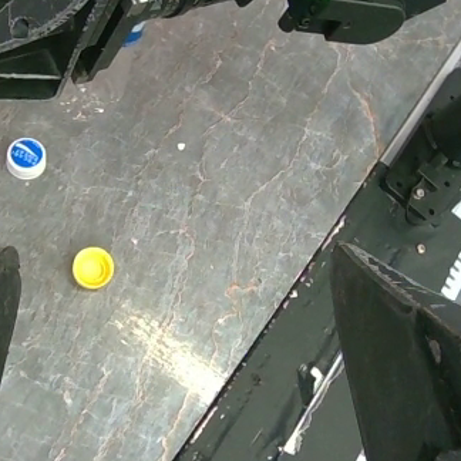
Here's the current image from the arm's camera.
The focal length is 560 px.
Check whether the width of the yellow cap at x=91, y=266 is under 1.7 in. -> Yes.
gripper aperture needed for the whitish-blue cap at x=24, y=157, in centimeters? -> 3.0 cm.
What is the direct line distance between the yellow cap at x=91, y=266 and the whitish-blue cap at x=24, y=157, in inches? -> 3.9 in.
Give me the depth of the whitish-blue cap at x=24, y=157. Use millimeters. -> 433 mm.
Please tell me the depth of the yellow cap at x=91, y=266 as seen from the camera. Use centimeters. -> 42.4 cm.
